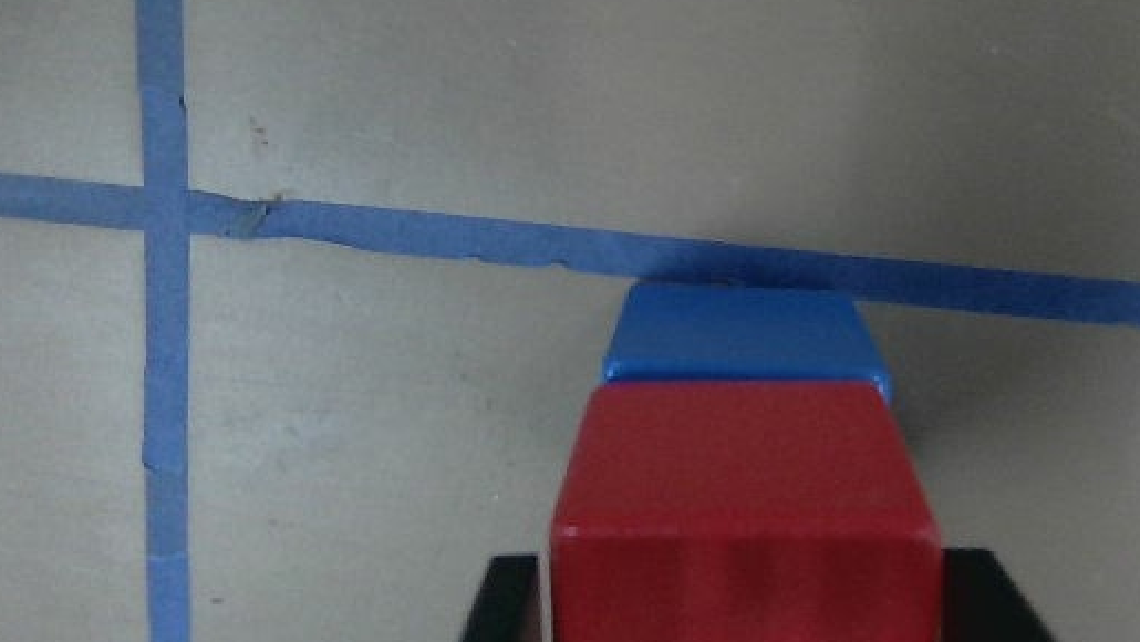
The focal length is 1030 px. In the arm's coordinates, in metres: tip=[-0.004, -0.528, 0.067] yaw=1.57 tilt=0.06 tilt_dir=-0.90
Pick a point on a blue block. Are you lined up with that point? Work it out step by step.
Blue block: at (680, 330)
Where the gripper would land: (737, 603)
Error right in the image ≈ -0.009 m
Error up in the image ≈ 0.034 m
Image right, in the arm's axes = (cos(yaw), sin(yaw)) = (cos(1.57), sin(1.57)) = (0.001, 1.000)
Image up, in the arm's axes = (-sin(yaw), cos(yaw)) = (-1.000, 0.001)
Move = error right · image right + error up · image up = -0.009 · (0.001, 1.000) + 0.034 · (-1.000, 0.001) = (-0.034, -0.009) m
New position = tip + move = (-0.004, -0.528) + (-0.034, -0.009) = (-0.038, -0.537) m
Length of the move = √((-0.034)² + (-0.009)²) = 0.035 m
Lined up (within 0.02 m)? 0.035 ≥ 0.02, so no
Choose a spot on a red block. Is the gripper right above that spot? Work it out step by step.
Red block: at (749, 554)
Where the gripper would land: (737, 603)
Error right in the image ≈ 0.001 m
Error up in the image ≈ 0.021 m
Image right, in the arm's axes = (cos(yaw), sin(yaw)) = (cos(1.57), sin(1.57)) = (0.001, 1.000)
Image up, in the arm's axes = (-sin(yaw), cos(yaw)) = (-1.000, 0.001)
Move = error right · image right + error up · image up = 0.001 · (0.001, 1.000) + 0.021 · (-1.000, 0.001) = (-0.021, 0.001) m
New position = tip + move = (-0.004, -0.528) + (-0.021, 0.001) = (-0.025, -0.527) m
Length of the move = √((-0.021)² + 0.001²) = 0.021 m
Lined up (within 0.02 m)? 0.021 ≥ 0.02, so no
